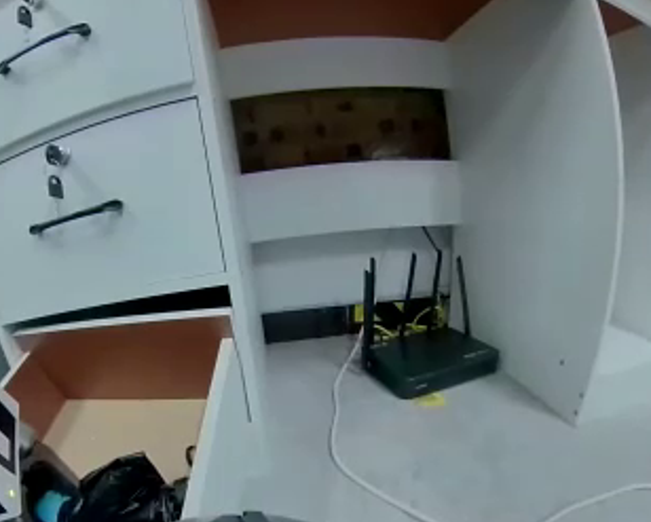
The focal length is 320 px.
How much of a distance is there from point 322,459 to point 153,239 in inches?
14.88

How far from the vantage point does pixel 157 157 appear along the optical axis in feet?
0.947

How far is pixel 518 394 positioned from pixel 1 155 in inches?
33.59

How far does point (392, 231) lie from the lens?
34.13 inches

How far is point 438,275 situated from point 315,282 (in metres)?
0.307

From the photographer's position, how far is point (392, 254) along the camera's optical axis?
878 millimetres

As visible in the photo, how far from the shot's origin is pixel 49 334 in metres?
0.283

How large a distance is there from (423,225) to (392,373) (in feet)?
1.207

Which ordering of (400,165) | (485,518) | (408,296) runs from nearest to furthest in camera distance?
(485,518)
(400,165)
(408,296)

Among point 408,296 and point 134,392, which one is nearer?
point 134,392

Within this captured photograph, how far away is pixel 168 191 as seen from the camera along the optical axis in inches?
11.60

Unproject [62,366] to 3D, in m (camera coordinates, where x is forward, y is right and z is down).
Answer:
(0.306, -0.335, 0.119)

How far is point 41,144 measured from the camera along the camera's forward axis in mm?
260

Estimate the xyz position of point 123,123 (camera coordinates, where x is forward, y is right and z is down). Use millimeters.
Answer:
(277, -185, -146)

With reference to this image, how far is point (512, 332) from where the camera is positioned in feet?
2.018

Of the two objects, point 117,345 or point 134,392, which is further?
point 134,392

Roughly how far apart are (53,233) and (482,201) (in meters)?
0.760

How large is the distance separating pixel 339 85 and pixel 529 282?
54.7cm

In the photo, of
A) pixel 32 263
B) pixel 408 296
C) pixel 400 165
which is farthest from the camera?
pixel 408 296

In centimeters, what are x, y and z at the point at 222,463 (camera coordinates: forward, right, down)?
(22.5, -8.3, 17.1)

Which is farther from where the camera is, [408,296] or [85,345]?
[408,296]

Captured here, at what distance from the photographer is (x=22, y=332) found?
0.906 ft

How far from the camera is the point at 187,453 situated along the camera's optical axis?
0.902ft
